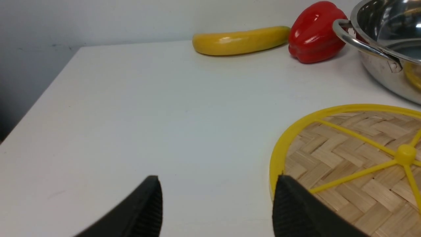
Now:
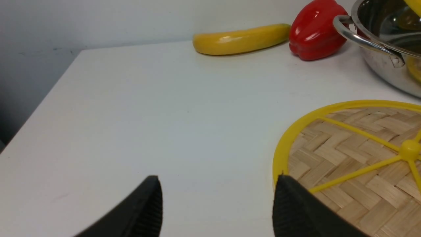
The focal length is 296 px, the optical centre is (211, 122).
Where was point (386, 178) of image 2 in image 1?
[382, 182]
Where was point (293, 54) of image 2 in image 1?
[292, 57]
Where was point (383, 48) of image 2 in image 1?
[381, 53]
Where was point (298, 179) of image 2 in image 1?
[297, 180]
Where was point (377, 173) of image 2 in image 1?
[372, 176]
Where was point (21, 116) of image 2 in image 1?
[18, 112]
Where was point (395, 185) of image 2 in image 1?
[390, 189]
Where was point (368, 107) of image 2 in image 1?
[365, 111]
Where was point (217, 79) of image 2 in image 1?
[216, 79]
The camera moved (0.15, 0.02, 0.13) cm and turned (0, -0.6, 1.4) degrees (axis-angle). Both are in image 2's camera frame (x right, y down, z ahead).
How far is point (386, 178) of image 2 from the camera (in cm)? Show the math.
In image 1: (382, 182)
Lens distortion: small
Corrected for the turn = (382, 182) rotated by (0, 0.6, -1.4) degrees = (388, 178)
Disparity in x = 388 - 386 = 2 px, too small to triangulate
Depth by eye ~ 24.9 cm
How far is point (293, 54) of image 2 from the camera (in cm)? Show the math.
In image 1: (292, 57)
Lens distortion: small
Corrected for the turn = (292, 57) rotated by (0, 0.6, -1.4) degrees = (294, 55)
Disparity in x = 294 - 293 = 1 px, too small to triangulate
Depth by eye ~ 47.2 cm
